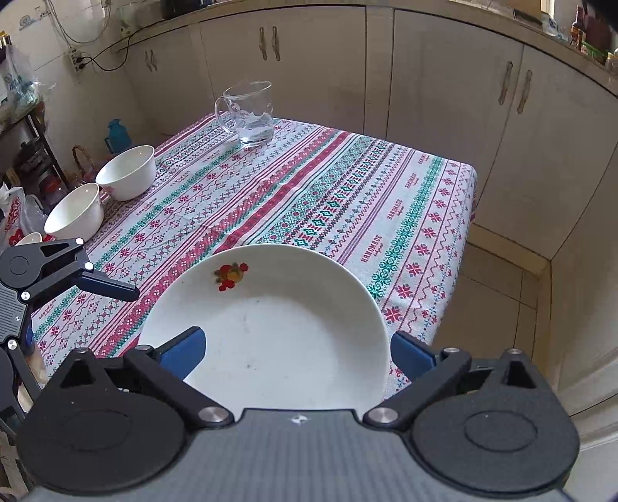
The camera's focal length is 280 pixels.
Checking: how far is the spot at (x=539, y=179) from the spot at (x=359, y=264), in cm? 82.9 cm
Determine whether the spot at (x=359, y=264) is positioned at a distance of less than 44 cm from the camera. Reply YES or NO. YES
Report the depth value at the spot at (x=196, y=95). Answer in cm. 120.6 cm
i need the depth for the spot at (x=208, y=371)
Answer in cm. 20.7 cm
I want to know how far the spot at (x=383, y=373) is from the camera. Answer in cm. 16.3 cm
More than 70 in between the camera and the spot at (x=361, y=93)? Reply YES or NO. NO
